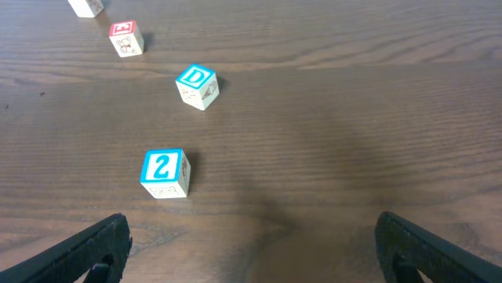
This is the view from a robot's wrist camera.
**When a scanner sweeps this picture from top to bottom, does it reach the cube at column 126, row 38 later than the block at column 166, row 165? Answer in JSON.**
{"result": "no"}

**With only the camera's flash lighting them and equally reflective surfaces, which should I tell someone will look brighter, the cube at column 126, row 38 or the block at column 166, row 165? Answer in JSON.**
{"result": "the block"}

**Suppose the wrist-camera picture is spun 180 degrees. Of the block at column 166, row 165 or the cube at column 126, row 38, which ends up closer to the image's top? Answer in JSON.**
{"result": "the block"}

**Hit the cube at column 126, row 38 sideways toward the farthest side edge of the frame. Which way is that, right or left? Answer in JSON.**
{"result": "right"}

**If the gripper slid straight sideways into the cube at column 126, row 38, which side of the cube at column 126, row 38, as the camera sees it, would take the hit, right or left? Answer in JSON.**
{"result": "right"}

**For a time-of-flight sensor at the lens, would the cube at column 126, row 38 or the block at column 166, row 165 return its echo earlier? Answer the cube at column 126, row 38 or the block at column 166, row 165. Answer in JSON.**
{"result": "the block"}

